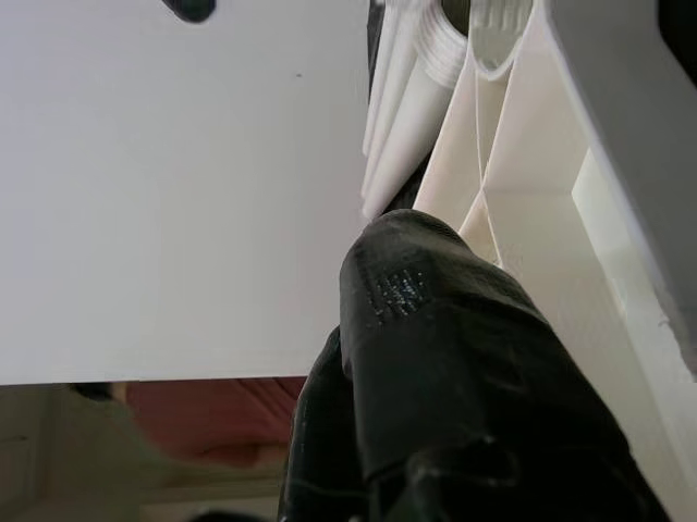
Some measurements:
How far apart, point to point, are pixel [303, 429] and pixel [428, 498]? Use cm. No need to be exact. approx. 2 cm
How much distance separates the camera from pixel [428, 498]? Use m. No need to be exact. approx. 0.06 m
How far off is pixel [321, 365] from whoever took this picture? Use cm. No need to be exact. approx. 8 cm
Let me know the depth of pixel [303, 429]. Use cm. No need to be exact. approx. 7 cm
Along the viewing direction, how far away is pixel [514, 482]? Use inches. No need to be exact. approx. 2 in
